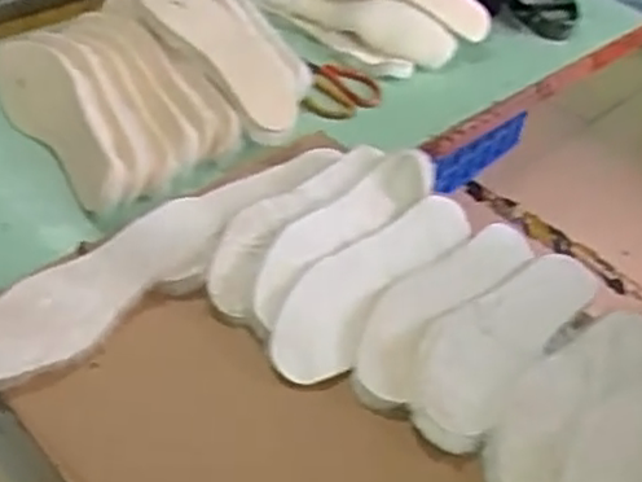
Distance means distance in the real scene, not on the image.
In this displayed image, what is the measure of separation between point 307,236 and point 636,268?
1371 mm

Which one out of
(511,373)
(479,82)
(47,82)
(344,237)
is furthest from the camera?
(479,82)

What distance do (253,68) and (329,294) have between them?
358 mm

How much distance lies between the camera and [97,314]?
76.4cm

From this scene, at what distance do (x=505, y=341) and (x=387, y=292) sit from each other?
12.0 centimetres

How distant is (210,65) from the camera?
1.009 metres

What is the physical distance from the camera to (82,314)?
0.758m

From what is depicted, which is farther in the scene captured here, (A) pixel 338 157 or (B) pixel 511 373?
(A) pixel 338 157

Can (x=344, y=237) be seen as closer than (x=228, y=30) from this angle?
Yes

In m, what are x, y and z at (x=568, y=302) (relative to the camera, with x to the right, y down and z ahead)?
(0.246, 0.061, 0.843)

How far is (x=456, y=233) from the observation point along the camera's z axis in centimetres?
88.4

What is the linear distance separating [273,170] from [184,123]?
0.377ft

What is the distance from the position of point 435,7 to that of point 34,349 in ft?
2.456

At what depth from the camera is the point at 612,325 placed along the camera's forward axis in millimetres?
851

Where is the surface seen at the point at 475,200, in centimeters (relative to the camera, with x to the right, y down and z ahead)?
(38.7, -10.2, 211.5)

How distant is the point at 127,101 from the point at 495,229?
442mm

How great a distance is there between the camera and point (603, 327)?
2.779 ft

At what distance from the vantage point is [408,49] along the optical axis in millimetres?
1211

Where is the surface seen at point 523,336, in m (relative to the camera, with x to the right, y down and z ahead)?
(0.192, 0.090, 0.803)

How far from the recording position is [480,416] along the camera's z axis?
0.729m

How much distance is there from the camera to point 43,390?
709 mm

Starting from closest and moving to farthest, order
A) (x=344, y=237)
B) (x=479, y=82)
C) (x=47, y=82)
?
(x=344, y=237), (x=47, y=82), (x=479, y=82)

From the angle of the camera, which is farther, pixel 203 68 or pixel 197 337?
pixel 203 68
